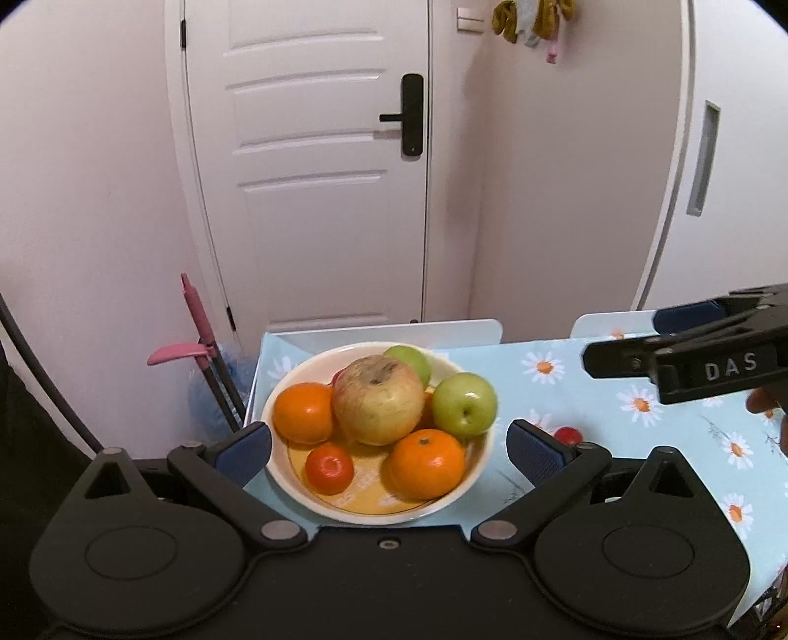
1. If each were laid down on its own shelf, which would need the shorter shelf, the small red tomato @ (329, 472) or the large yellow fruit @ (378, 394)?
The small red tomato.
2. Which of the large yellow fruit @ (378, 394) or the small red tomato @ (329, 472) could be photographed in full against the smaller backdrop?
The small red tomato.
